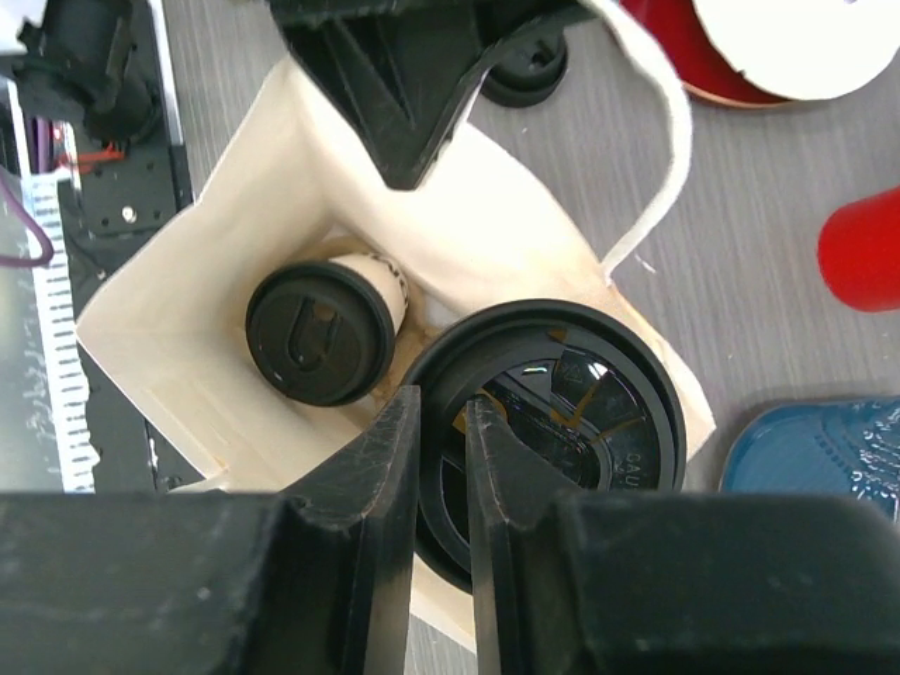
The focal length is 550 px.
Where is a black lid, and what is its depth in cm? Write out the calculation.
Pixel: (319, 329)
Edges: (248, 334), (394, 334)
Size in the image = 394 - 248 = 146 px
True size ≈ 8.3 cm
Depth = focal length * true size / size in the image = 550 * 8.3 / 146 = 31.3 cm
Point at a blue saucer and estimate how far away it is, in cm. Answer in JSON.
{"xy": [833, 449], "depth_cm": 47.9}
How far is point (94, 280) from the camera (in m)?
0.432
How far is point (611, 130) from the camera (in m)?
0.493
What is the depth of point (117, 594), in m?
0.031
